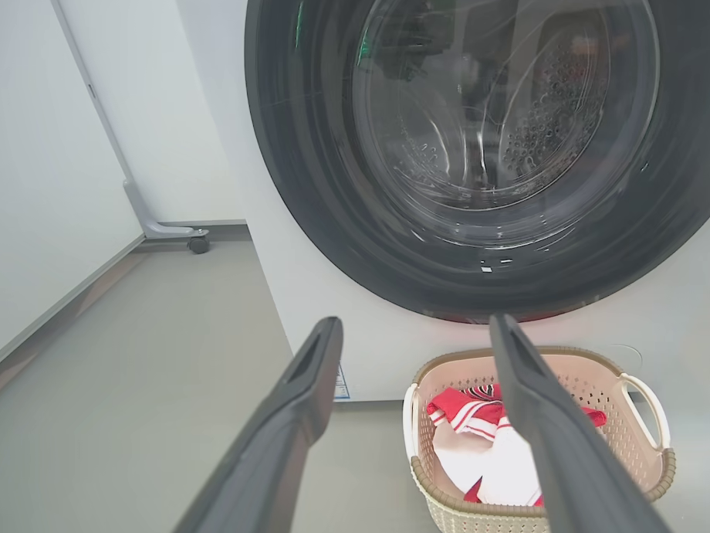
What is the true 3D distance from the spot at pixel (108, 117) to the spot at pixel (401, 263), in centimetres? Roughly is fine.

88

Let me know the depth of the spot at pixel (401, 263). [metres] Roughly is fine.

0.37

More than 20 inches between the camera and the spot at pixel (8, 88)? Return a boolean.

True

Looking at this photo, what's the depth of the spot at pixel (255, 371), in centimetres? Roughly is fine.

67

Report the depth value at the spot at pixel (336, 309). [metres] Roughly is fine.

0.46

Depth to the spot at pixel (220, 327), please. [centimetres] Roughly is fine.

77

